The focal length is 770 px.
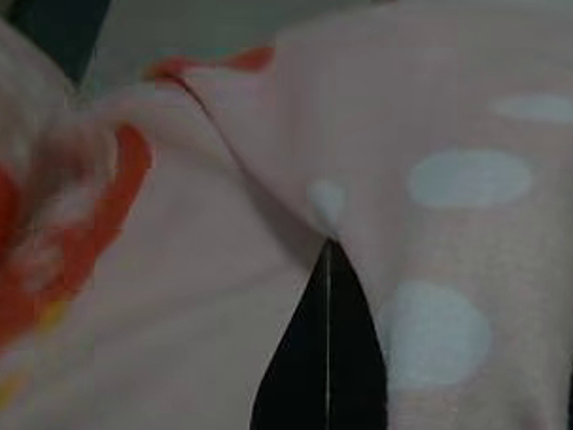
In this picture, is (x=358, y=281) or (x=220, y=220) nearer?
(x=358, y=281)

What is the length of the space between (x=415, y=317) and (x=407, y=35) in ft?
0.222

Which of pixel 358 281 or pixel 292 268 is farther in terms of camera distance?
pixel 292 268

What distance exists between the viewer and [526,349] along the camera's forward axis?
0.071 metres

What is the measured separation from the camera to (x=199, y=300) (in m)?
0.136

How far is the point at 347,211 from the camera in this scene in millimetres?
97

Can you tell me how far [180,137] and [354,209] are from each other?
0.083 metres

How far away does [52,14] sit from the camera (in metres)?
0.883

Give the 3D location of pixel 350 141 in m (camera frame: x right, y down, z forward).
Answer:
(0.009, -0.011, 0.112)

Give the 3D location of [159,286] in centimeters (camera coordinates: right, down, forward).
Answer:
(-2.3, 1.3, 14.3)

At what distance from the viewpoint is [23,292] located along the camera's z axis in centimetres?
16.3

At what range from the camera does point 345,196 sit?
0.100m

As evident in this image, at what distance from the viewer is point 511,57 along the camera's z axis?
0.392 feet

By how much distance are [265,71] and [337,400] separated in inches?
3.72

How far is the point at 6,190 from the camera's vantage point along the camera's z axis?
0.214 metres

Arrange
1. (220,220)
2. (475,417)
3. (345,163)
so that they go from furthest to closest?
(220,220), (345,163), (475,417)

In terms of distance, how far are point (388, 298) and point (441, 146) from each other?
2.7 cm

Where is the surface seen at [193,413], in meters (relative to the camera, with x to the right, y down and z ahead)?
(-0.014, 0.029, 0.121)

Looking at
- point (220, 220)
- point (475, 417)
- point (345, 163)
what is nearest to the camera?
point (475, 417)

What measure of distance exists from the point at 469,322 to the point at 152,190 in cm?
10.3

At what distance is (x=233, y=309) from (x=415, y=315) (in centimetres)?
5.9

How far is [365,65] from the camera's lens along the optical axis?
0.128 meters

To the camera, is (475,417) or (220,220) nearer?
(475,417)
